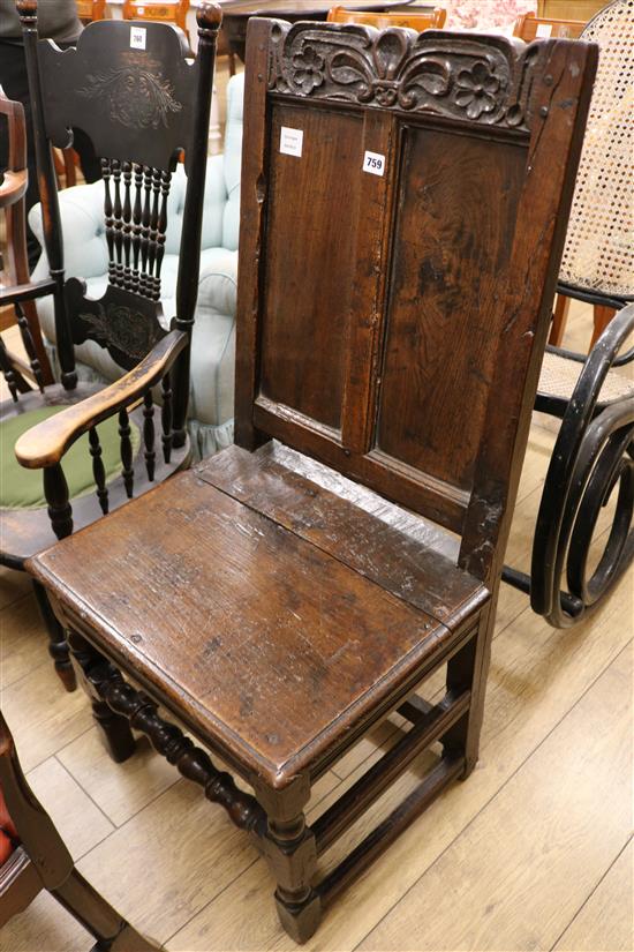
Q: Can you tell me whether the chair back frame at (406, 269) or point (601, 732) is closer to the camera?
A: chair back frame at (406, 269)
Q: So how far is the chair back frame at (406, 269) from point (276, 255) in meters? Number only.
A: 0.21
Q: What distance separates point (89, 762) from the camera in meters? Number only.
A: 1.66
Q: how far away is point (269, 568) from the camera in this shot
(Unit: meters) Number only.
A: 1.37
Q: What distance is point (276, 255) from the camera at in meters? Number only.
A: 1.44
